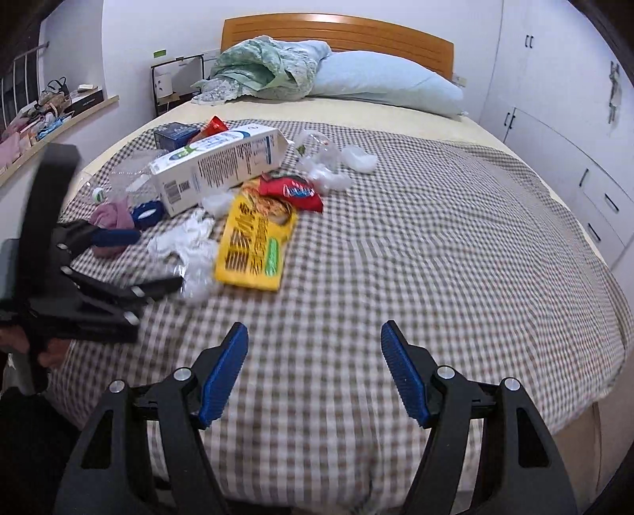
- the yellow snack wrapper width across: 6.5 centimetres.
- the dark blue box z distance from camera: 36.9 centimetres.
